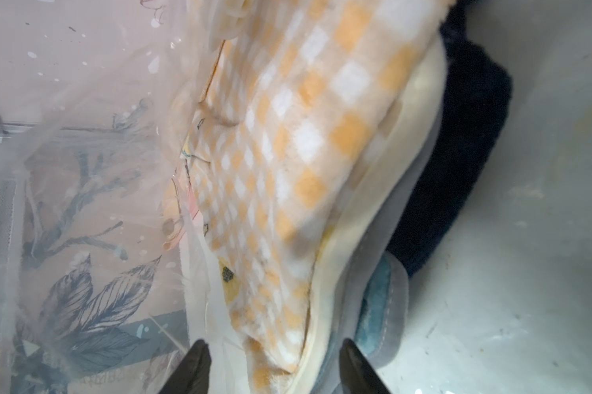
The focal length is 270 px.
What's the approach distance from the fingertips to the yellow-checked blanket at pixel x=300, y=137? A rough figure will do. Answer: 5 cm.
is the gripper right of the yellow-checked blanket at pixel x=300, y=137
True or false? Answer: False.
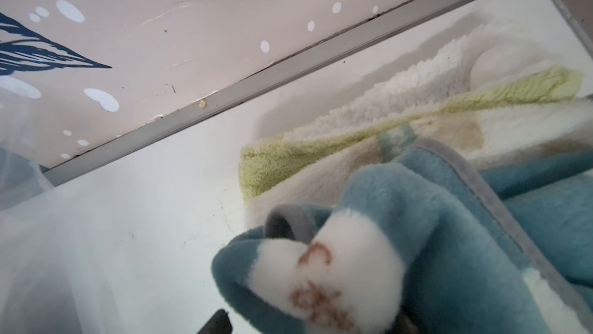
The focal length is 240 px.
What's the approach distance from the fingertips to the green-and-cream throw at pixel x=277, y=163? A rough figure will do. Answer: 10 cm.
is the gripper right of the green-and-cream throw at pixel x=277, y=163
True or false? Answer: True.
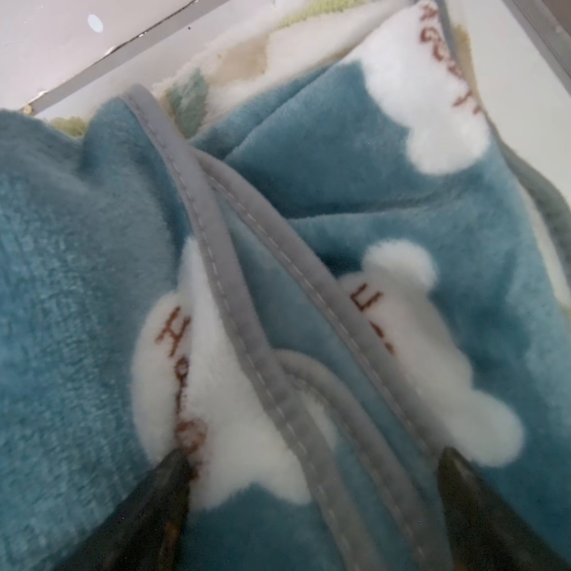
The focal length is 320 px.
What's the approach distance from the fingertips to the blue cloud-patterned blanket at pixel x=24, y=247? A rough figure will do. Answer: 1 cm.
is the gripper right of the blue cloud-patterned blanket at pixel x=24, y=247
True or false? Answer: True.
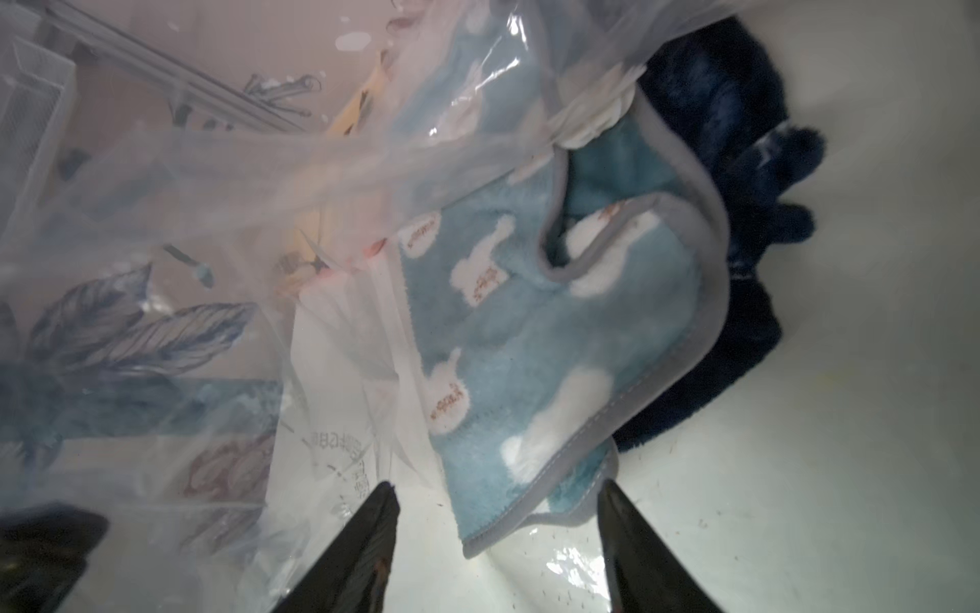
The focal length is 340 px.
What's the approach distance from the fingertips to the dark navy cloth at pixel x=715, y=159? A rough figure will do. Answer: 11 cm.
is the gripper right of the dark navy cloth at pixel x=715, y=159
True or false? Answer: False.
